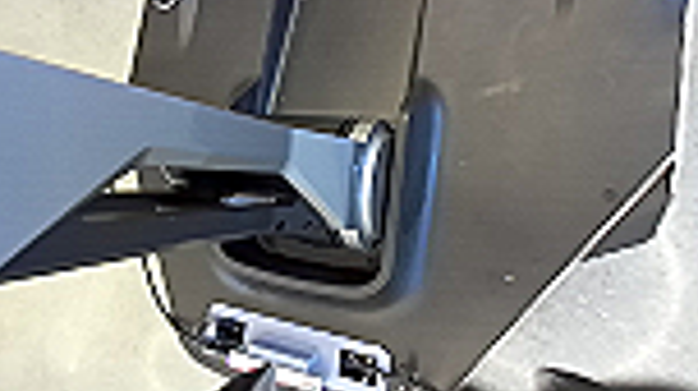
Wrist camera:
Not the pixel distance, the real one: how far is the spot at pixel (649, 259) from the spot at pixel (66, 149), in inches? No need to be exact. 28 in
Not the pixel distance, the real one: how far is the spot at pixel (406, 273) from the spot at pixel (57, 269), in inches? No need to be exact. 11 in
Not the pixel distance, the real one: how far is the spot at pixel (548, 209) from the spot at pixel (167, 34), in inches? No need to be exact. 20 in
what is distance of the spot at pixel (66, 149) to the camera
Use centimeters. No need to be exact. 14 cm
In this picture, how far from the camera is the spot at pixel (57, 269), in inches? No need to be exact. 6 in
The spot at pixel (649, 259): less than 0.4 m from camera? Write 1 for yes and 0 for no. 0
